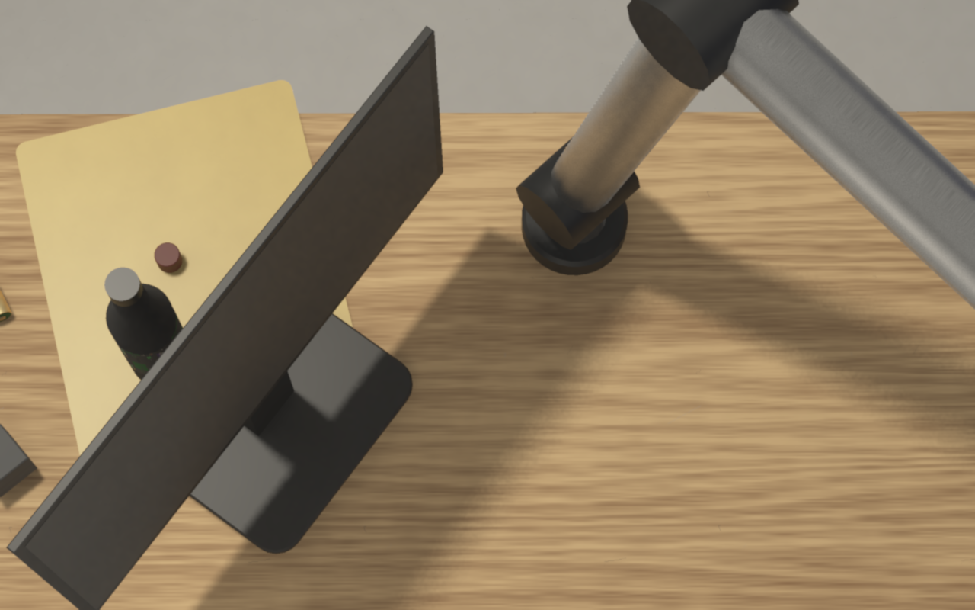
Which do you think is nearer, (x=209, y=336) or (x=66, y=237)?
(x=209, y=336)

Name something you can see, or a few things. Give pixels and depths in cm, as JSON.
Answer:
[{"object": "monitor", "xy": [251, 363], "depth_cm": 181.0}]

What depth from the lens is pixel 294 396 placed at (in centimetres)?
204.0

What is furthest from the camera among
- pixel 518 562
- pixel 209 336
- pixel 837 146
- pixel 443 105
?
pixel 443 105

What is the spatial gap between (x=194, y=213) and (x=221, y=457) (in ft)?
0.812

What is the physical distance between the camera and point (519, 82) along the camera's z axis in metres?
3.078

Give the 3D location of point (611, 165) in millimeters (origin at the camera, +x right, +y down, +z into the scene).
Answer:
(102, -115, 1780)

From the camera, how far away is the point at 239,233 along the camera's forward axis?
2.098 meters

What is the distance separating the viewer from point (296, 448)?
202.5 centimetres

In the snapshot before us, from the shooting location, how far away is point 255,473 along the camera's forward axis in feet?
6.623

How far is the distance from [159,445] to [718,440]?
0.576 metres

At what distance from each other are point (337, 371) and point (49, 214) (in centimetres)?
32.7

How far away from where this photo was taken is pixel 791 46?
4.642ft

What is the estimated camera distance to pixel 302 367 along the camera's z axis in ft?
6.720

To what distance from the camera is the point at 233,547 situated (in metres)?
2.010

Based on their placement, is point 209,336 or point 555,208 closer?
point 209,336

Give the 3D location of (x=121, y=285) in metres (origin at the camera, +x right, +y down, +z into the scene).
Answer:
(-0.312, -0.017, 1.841)

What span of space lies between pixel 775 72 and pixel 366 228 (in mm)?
546
